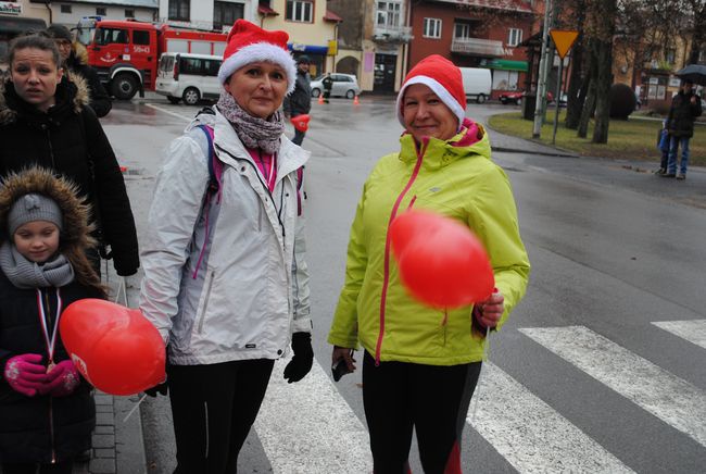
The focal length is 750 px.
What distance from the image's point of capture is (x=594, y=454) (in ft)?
13.5

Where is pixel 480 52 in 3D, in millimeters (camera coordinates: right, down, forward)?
(11022, -15900, 65188)

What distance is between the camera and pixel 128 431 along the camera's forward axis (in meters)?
3.92

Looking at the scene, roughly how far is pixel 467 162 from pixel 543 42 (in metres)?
22.9

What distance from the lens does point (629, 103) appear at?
4231 centimetres

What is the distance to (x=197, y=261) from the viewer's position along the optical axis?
2.65 meters

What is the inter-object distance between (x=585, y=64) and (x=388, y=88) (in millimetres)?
28021

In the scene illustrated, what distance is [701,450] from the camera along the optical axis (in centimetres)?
425

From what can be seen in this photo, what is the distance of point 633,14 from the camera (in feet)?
80.1

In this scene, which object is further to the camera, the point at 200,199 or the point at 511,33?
the point at 511,33

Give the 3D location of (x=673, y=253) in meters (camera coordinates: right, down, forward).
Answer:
(3.91, 0.21, 9.20)

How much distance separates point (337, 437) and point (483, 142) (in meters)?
2.08

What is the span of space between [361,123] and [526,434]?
24163 mm

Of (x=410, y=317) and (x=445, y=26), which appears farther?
(x=445, y=26)

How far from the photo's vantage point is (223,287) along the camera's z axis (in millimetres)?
2641

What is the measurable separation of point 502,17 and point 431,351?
54295mm

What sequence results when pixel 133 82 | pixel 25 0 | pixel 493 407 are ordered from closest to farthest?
pixel 493 407 → pixel 133 82 → pixel 25 0

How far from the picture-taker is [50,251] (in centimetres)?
295

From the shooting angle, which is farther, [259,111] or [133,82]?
[133,82]

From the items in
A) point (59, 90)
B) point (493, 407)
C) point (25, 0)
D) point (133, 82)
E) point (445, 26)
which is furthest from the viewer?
point (445, 26)

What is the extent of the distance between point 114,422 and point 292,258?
177cm

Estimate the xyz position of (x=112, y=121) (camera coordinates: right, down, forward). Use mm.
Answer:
(-6803, -3271, 21344)

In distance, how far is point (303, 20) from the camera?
55812mm
